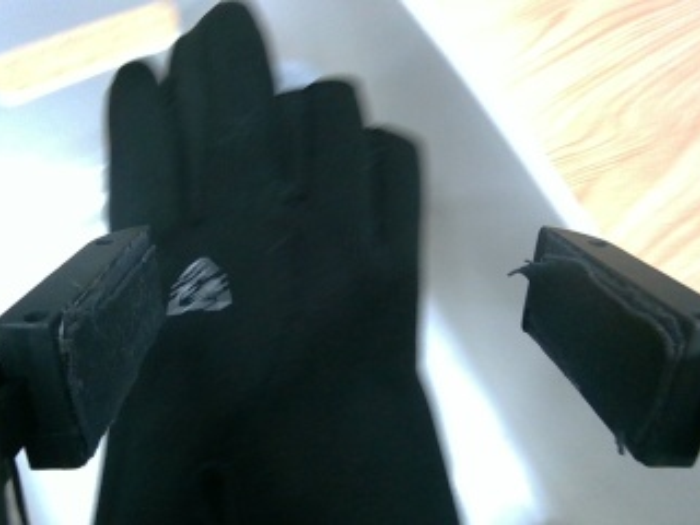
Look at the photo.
Depth difference? the spot at pixel (626, 195) vs. the spot at pixel (578, 473). 0.055 m.
Distance from the spot at pixel (532, 464) to the spot at pixel (607, 114)? 0.194 m.
Is the camera closer to the spot at pixel (607, 114) than to the spot at pixel (121, 73)? No.
The spot at pixel (29, 346) or the spot at pixel (79, 197), farther from camera? The spot at pixel (79, 197).
